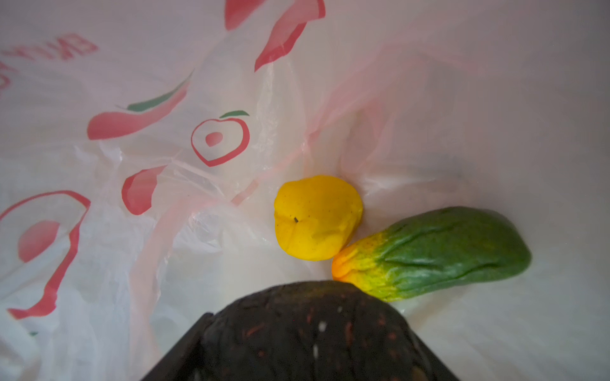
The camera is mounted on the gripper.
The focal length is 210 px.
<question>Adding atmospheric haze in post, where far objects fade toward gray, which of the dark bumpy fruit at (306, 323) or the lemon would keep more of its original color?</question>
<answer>The dark bumpy fruit</answer>
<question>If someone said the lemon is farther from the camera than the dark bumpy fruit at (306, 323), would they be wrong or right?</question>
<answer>Right</answer>
